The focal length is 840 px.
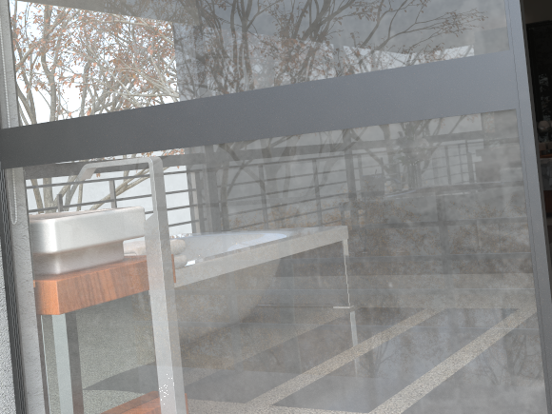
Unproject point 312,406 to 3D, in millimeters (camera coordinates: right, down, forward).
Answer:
(91, 492, 2133)

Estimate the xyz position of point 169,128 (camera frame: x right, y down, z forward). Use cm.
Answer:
(-21, -16, 171)

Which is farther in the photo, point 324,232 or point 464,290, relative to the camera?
point 464,290

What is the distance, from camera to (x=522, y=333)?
2413 millimetres

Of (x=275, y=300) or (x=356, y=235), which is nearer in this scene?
(x=275, y=300)

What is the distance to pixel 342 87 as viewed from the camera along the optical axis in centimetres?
149

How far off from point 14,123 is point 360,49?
4.98 feet

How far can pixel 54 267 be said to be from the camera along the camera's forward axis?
2.75 meters

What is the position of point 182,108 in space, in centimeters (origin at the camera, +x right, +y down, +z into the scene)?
(-19, -20, 168)

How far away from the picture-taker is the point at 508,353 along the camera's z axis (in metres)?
2.57

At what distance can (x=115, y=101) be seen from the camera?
41.5 ft

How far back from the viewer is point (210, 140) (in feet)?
5.42

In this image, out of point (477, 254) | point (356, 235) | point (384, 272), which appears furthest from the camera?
point (477, 254)

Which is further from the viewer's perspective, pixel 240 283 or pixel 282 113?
pixel 282 113

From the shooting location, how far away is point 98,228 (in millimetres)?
2898

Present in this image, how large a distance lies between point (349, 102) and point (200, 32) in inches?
66.6

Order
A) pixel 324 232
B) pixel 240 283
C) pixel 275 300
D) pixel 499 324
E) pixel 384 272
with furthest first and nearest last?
pixel 499 324 → pixel 324 232 → pixel 240 283 → pixel 384 272 → pixel 275 300

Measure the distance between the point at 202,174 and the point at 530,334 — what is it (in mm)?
2649

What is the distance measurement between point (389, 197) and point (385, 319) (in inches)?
10.9

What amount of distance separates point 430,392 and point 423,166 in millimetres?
956

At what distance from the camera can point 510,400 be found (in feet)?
8.77

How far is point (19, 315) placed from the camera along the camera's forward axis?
2726 mm

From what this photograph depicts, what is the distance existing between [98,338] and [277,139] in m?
1.25
